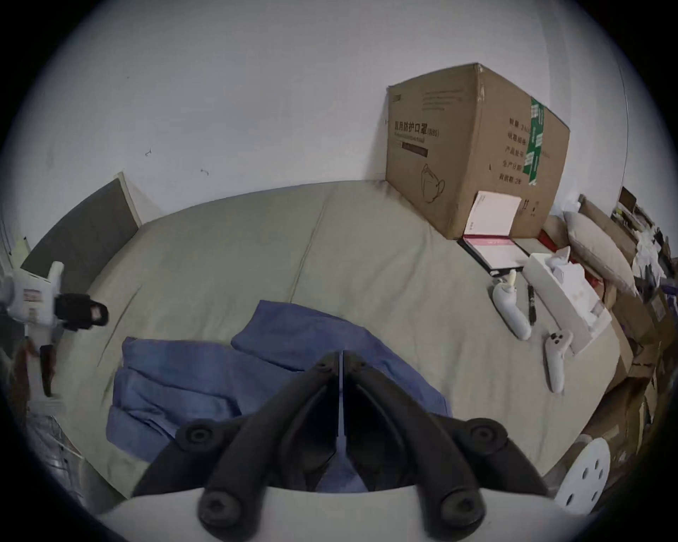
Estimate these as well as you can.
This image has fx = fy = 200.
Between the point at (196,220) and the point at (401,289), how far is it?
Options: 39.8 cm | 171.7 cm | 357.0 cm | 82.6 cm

82.6 cm

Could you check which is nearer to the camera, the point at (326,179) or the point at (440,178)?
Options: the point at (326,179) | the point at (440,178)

the point at (440,178)

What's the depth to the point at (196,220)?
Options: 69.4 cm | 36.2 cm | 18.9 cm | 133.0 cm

69.4 cm

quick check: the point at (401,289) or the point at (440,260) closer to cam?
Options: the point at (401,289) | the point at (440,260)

the point at (401,289)

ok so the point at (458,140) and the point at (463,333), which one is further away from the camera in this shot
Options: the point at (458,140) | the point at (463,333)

the point at (458,140)

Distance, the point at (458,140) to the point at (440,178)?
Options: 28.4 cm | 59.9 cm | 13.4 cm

13.4 cm

